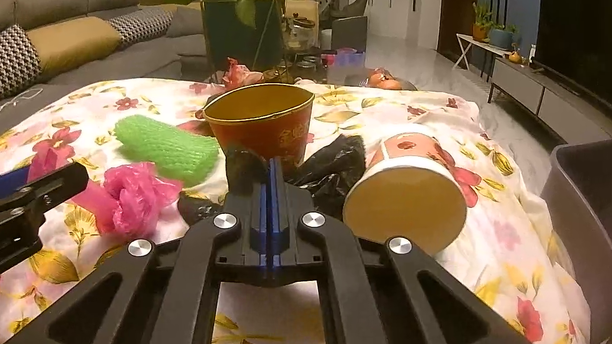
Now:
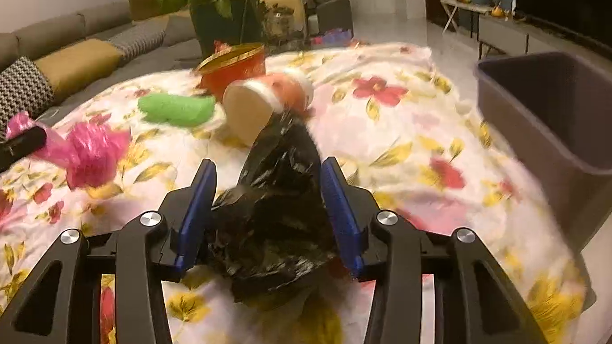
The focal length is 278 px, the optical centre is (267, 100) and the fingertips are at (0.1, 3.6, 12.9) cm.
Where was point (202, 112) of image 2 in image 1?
[200, 164]
